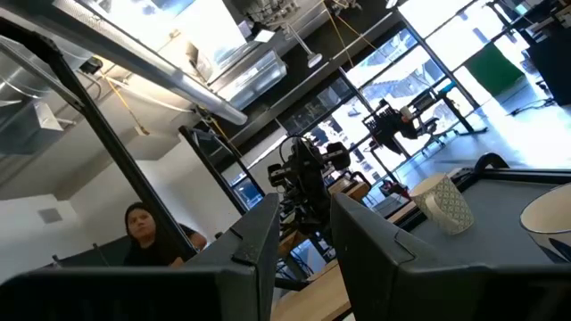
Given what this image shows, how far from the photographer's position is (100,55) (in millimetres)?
1888

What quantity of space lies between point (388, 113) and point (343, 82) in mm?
905

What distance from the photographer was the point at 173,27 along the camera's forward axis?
102.27 inches

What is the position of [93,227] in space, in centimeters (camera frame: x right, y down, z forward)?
(-231.6, 78.3, 346.1)

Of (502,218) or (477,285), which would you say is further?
(502,218)

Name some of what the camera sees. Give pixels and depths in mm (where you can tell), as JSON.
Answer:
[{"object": "person", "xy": [143, 234]}, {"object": "patterned mug", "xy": [445, 204], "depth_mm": 572}]

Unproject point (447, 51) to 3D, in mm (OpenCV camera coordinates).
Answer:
(2226, -1539, 3984)

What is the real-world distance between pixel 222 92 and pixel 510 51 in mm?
3674

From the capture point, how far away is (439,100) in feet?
12.565

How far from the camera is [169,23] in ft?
8.298

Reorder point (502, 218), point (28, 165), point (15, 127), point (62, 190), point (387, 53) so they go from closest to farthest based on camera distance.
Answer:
point (502, 218)
point (15, 127)
point (28, 165)
point (62, 190)
point (387, 53)

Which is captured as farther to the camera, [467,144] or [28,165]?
[467,144]

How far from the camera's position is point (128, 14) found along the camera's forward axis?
213.6cm

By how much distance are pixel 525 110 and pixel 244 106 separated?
3.451 m

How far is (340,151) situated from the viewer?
0.651m

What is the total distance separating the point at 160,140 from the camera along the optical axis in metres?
3.973

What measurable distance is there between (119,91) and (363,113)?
123.73 inches

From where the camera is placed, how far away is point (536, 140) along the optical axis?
250.7cm
